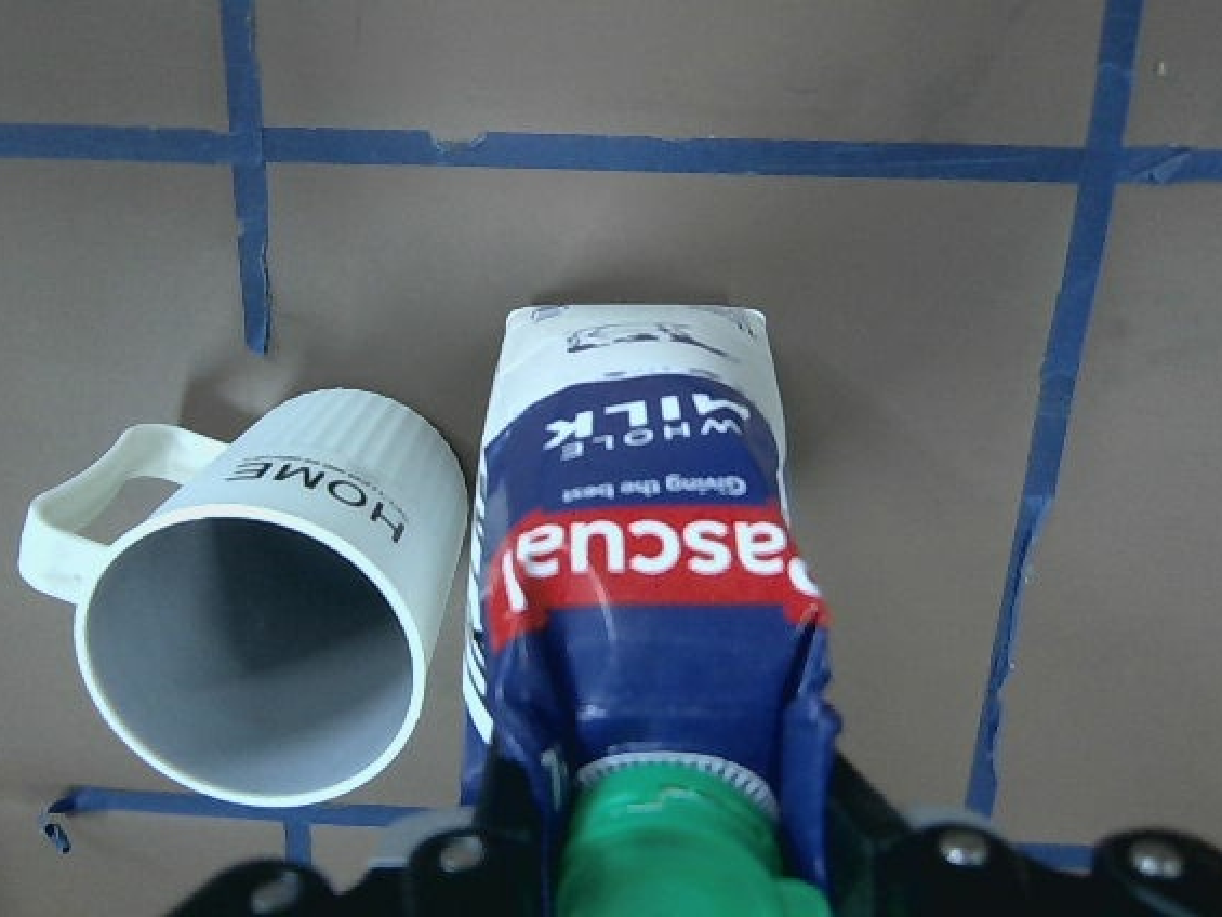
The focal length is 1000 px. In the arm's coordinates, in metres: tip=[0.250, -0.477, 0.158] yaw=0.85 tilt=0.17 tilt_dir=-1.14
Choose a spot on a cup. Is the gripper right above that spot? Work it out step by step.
Cup: pixel (260, 623)
Going straight down, the gripper lands at: (655, 456)
Gap right in the image: about -0.119 m
Gap up in the image: about -0.042 m
Image right, in the arm's axes = (cos(yaw), sin(yaw)) = (cos(0.85), sin(0.85)) = (0.660, 0.751)
Image up, in the arm's axes = (-sin(yaw), cos(yaw)) = (-0.751, 0.660)
Move = gap right * image right + gap up * image up = -0.119 * (0.660, 0.751) + (-0.042) * (-0.751, 0.660) = (-0.047, -0.117) m
Goal = tip + move = (0.250, -0.477) + (-0.047, -0.117) = (0.203, -0.594) m
Length of the move = sqrt((-0.047)^2 + (-0.117)^2) = 0.126 m
Lined up (within 0.02 m)? 0.126 >= 0.02, so no
